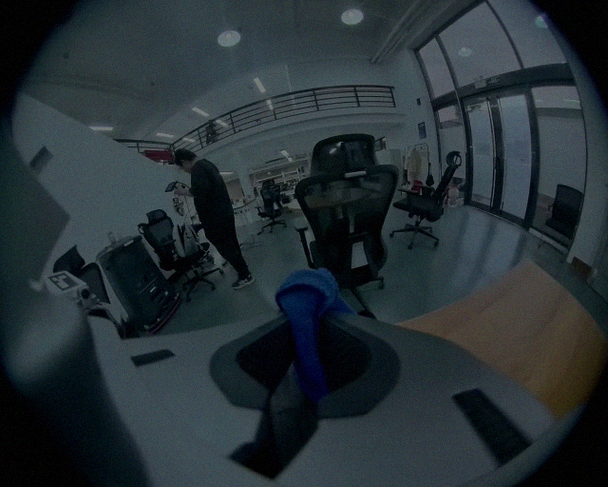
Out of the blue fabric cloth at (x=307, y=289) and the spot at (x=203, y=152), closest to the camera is the blue fabric cloth at (x=307, y=289).
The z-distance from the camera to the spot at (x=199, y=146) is 3.7 m.
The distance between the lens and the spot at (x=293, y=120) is 3.4 m.
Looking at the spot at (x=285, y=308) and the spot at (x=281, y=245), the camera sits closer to the spot at (x=285, y=308).
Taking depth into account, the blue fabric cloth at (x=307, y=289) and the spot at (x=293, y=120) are 4.8 m apart.
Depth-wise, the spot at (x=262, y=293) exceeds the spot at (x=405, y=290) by 0.4 m.
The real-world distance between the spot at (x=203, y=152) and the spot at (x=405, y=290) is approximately 5.8 m.
